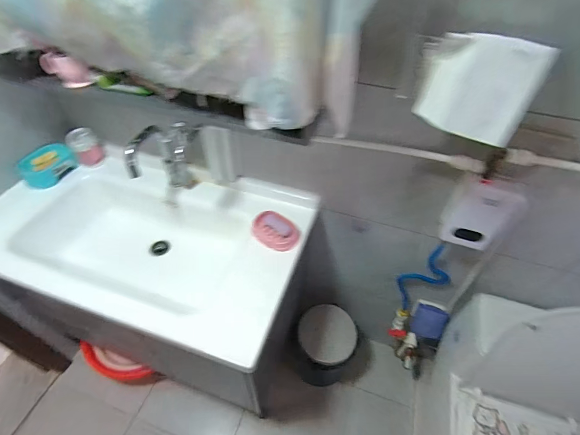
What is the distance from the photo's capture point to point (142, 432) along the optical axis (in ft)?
3.99

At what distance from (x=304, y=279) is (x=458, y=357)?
573 millimetres

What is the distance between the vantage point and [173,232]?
1021 millimetres

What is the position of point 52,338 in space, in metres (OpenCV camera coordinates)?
(-0.963, 0.493, 1.279)

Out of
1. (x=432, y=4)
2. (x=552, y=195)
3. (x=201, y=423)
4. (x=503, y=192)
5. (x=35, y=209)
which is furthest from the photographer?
(x=201, y=423)

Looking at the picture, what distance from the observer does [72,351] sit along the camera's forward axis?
1.34 metres

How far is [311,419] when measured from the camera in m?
1.27

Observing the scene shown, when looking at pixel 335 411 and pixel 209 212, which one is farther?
pixel 335 411

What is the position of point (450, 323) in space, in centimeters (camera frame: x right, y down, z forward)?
(55.1, 36.3, 108.1)

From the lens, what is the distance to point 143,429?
121.9 cm

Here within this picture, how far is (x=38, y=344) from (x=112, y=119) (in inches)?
37.96

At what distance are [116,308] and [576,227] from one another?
4.399ft

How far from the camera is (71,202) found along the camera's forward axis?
100.0 centimetres

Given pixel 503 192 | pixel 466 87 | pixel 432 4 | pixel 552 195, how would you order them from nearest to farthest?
1. pixel 466 87
2. pixel 432 4
3. pixel 503 192
4. pixel 552 195

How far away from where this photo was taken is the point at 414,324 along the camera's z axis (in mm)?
1196

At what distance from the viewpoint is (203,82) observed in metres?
0.66

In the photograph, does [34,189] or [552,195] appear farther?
[34,189]

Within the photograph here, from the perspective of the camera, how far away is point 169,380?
127.8 centimetres

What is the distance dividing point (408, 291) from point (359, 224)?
35.2 cm

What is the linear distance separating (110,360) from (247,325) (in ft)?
2.13

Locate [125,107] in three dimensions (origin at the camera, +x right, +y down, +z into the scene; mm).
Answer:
(-530, -356, 1018)

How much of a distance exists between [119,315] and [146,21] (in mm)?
808

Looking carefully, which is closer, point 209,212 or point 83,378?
point 209,212
